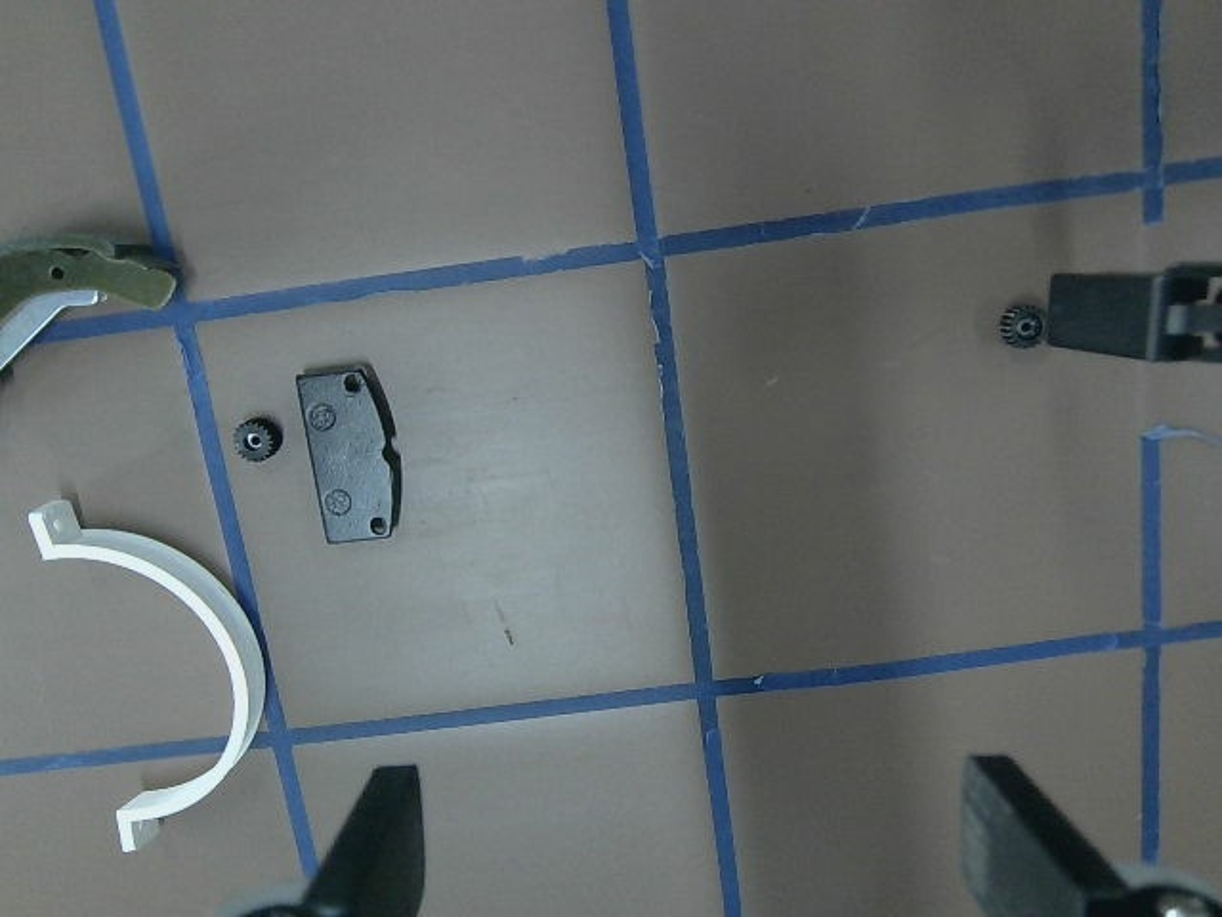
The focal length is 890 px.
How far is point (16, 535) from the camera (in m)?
0.477
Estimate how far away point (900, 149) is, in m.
0.423
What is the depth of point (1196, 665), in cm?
47.8
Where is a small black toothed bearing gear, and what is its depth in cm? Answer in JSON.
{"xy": [256, 438], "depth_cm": 45.7}
